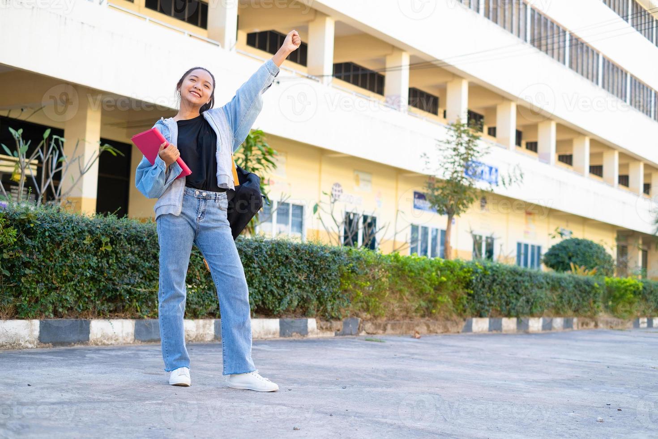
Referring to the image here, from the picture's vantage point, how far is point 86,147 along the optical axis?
13.8 meters

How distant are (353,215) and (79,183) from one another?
8751 millimetres

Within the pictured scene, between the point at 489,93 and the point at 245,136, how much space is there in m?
23.1

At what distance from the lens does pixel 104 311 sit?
722 centimetres

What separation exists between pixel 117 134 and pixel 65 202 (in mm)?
6408

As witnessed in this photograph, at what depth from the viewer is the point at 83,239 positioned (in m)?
6.96

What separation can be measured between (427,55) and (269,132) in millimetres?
7499

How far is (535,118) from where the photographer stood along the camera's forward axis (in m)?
28.7

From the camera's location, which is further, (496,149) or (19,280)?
(496,149)

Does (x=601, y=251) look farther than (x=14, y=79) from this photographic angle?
Yes

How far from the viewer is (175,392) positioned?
13.5 feet

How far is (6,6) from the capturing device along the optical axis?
1130 cm

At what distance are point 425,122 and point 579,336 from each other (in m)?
9.85

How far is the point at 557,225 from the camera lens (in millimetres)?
31078

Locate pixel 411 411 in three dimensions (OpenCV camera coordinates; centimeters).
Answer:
(46, 108, 405)

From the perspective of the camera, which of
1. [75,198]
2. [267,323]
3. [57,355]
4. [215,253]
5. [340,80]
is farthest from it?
[340,80]

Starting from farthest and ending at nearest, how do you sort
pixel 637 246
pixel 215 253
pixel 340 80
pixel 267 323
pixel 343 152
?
pixel 637 246, pixel 340 80, pixel 343 152, pixel 267 323, pixel 215 253

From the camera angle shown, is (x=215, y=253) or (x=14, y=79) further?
(x=14, y=79)

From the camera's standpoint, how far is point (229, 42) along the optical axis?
16.0 metres

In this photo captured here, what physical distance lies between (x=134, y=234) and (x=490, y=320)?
7966 millimetres

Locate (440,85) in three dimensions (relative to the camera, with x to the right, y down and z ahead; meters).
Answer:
(4.13, -4.98, 26.70)

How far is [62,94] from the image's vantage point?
13.6 metres

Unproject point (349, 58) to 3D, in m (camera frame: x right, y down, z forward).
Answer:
(0.64, -4.91, 21.97)
